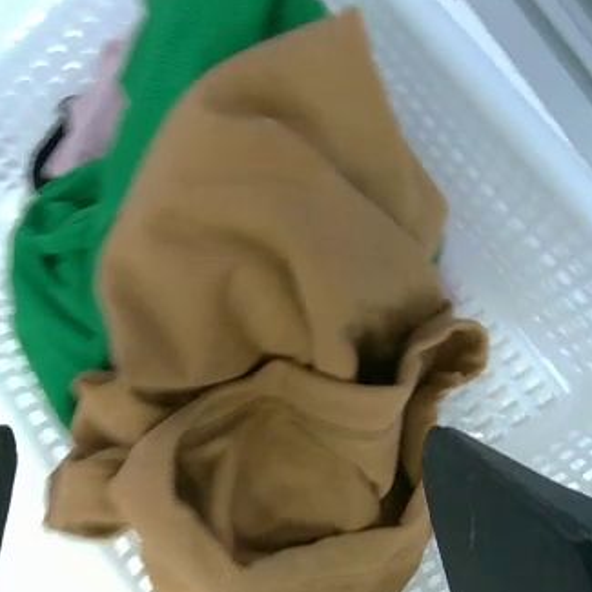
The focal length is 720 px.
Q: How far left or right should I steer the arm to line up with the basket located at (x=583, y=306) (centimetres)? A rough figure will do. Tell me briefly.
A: Should be 17 cm right.
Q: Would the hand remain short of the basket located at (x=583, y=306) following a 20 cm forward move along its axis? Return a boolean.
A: False
